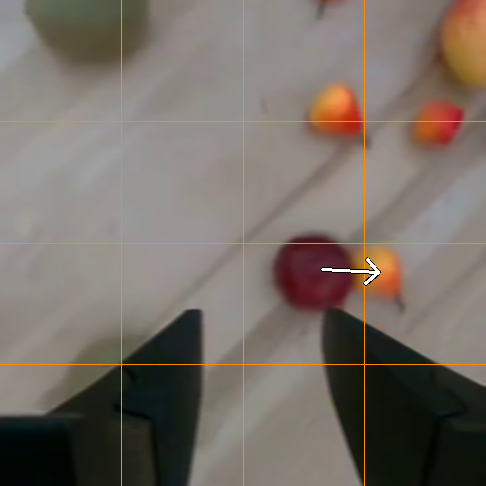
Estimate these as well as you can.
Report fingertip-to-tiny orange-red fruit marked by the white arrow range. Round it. 18 cm
